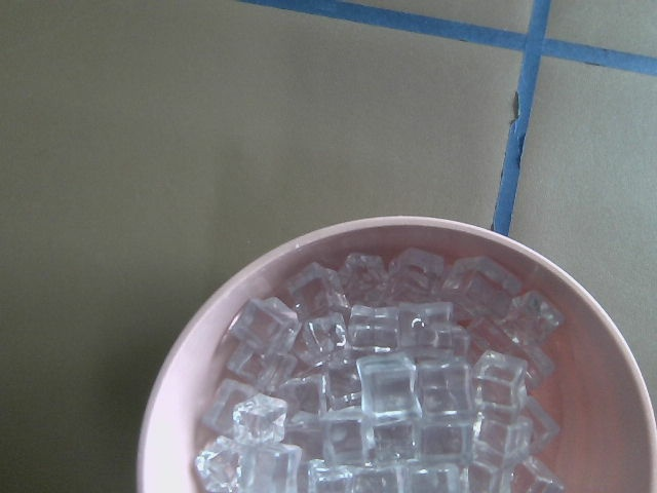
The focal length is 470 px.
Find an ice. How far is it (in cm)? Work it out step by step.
Position in the image: (259, 416)
Opposite edges: (233, 419), (284, 419)
Apparent size = 284 - 233 = 51 px
Actual size ≈ 2.4 cm
Depth = focal length · actual size / apparent size = 470 · 2.4 / 51 = 22.1 cm
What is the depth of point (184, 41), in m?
0.274
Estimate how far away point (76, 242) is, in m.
0.277
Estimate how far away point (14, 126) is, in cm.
27.5
